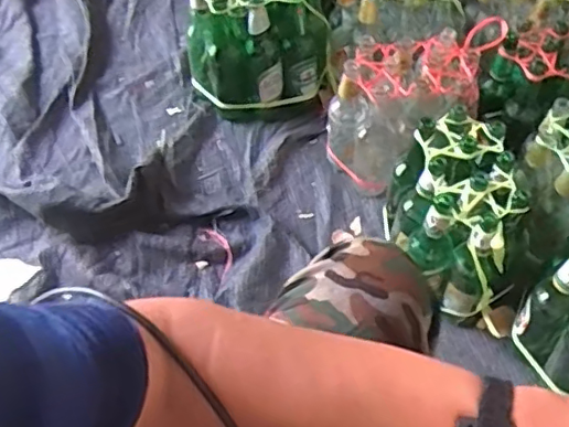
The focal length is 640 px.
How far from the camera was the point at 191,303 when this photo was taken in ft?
1.41

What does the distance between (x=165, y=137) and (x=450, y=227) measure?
601mm

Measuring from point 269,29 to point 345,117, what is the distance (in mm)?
239

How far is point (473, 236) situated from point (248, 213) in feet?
1.41

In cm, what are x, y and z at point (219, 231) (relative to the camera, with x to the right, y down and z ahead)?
(-11.3, 3.0, 117.5)

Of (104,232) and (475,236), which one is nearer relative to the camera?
(475,236)

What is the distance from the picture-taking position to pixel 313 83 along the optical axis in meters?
1.27

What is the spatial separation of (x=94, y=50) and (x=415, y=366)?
1.22 m

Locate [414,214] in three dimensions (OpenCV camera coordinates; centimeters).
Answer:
(20.4, 0.1, 98.5)

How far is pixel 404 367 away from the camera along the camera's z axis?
0.41m

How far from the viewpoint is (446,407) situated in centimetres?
39.5

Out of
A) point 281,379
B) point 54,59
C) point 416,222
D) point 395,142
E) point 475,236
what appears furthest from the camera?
point 54,59

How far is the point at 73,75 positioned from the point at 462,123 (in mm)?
815

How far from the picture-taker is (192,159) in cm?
124.5

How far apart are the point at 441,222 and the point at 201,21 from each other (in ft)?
2.06

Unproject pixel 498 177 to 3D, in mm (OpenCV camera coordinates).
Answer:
(322, -55, 927)

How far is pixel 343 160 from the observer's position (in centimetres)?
123.4

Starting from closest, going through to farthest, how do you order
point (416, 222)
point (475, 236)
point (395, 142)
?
point (475, 236) < point (416, 222) < point (395, 142)

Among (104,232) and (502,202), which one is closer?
(502,202)

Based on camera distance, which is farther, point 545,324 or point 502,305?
point 502,305

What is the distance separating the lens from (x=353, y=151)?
3.958 feet

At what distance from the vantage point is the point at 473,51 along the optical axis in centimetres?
106.1

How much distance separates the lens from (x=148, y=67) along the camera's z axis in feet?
4.57
